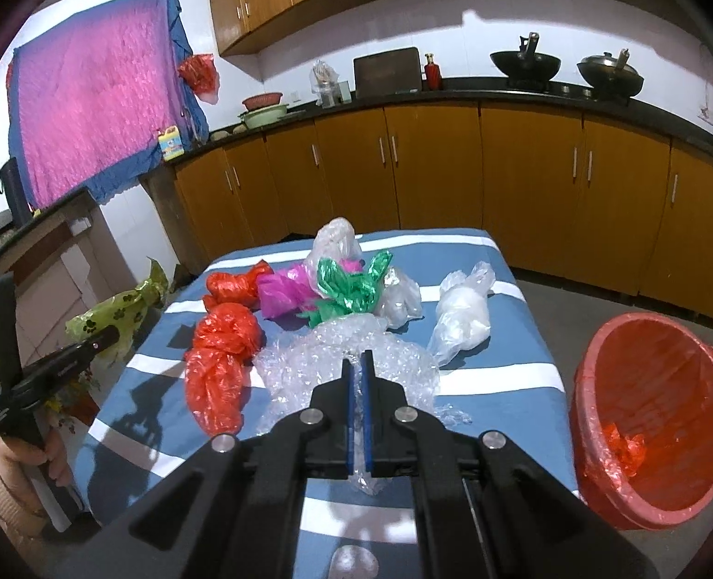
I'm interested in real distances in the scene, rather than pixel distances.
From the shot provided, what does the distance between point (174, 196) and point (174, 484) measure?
1492 mm

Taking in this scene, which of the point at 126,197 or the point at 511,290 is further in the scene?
the point at 126,197

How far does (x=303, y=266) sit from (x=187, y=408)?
0.21 meters

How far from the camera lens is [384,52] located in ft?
3.96

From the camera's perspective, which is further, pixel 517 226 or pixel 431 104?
pixel 517 226

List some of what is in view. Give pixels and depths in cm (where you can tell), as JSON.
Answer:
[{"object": "green bag", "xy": [349, 285], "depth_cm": 25.1}, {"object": "pink cloth", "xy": [90, 95]}, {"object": "red bin", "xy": [650, 423]}, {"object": "pink bag", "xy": [285, 294], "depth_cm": 31.3}]

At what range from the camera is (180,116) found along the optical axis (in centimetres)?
130.7

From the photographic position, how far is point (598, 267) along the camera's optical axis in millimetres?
819

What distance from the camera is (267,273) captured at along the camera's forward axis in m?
0.35

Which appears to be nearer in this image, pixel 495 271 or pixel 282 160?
pixel 495 271

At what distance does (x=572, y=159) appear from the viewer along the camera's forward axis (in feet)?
2.23

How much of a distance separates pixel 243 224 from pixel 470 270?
1355mm

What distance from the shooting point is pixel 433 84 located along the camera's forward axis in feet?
3.85

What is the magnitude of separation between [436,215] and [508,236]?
31.5 cm

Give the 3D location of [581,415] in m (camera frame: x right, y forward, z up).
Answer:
(0.201, 0.174, -0.112)

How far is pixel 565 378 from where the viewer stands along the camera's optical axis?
68.5 cm

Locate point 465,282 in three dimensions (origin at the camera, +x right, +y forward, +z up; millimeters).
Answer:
(116, 287, 7)

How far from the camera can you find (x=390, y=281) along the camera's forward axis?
29.3cm
